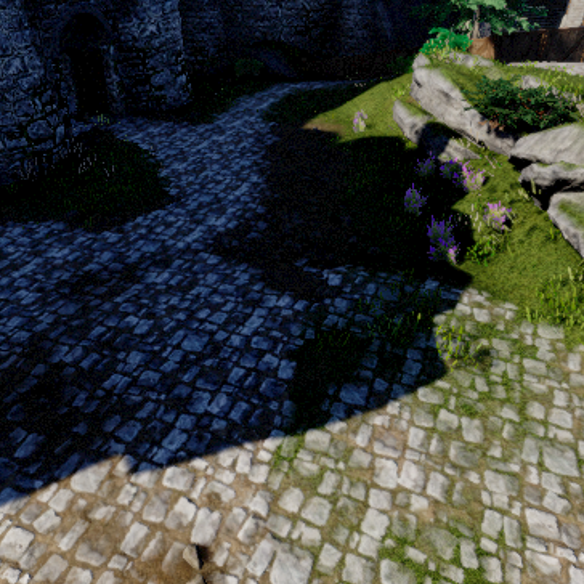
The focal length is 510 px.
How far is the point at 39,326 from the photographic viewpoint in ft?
30.3

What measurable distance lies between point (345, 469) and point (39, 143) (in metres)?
13.3

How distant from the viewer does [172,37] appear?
65.8 ft

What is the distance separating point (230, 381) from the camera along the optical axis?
8.26 meters

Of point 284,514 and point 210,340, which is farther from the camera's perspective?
point 210,340

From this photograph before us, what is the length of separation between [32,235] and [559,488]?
1161cm

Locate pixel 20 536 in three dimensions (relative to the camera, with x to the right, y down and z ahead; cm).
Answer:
(-323, 284, 618)

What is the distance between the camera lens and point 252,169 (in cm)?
1566

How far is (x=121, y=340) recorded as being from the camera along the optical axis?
29.4 feet

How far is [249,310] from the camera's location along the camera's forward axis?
32.1 ft

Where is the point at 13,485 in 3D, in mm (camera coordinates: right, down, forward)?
(-3617, 2455, 6662)

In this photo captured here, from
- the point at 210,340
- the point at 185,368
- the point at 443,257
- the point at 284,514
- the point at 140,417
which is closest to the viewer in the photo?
the point at 284,514

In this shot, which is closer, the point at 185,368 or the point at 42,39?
the point at 185,368

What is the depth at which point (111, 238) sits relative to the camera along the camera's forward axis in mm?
12231

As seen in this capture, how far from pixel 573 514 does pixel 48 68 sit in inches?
691

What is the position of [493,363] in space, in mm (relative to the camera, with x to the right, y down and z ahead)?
(3211, 1083, 8978)

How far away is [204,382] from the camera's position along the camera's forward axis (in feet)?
26.9

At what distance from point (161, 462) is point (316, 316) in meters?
3.86

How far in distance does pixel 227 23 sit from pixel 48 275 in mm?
20923

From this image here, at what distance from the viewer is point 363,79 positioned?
999 inches

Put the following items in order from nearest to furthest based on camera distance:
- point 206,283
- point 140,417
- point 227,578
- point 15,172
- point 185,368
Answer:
point 227,578 < point 140,417 < point 185,368 < point 206,283 < point 15,172

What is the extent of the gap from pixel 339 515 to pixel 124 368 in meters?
4.00
